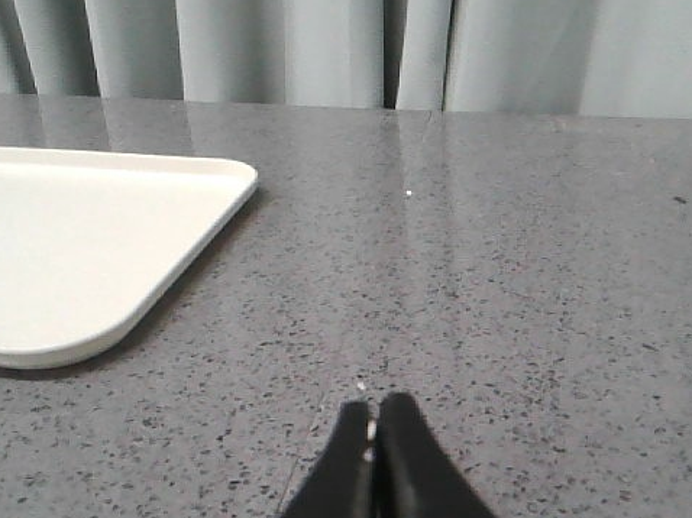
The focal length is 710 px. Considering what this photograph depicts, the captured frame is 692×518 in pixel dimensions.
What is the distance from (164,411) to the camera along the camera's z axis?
25.5cm

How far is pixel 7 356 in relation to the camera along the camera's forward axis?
0.270 metres

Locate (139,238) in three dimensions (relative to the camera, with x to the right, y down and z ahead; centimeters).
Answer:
(-11.0, -1.1, 38.5)

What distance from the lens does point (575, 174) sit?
47.1cm

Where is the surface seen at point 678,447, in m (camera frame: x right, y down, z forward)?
(0.109, 0.062, 0.232)

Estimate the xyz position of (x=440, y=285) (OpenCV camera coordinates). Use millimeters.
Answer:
(45, 13, 334)

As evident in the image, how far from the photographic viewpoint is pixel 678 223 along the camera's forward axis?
0.394 meters

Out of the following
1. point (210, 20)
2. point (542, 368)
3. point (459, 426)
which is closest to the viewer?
point (459, 426)

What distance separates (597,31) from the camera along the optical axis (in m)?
0.611

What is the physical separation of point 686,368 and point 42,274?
289 millimetres

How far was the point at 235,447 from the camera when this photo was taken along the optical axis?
237 mm

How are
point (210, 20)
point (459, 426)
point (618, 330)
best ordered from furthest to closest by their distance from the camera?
point (210, 20)
point (618, 330)
point (459, 426)

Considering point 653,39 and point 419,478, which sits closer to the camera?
point 419,478

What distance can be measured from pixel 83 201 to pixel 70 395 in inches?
7.61

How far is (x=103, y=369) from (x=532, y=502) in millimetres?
166

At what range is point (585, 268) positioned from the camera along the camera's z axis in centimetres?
34.7

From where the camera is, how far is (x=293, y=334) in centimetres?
29.8

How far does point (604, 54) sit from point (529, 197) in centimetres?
25.7

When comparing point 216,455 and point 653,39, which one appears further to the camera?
point 653,39

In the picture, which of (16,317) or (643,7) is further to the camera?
(643,7)

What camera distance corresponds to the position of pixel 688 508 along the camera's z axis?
20.9 cm

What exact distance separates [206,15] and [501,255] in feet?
1.323

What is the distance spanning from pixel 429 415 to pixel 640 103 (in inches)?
18.57
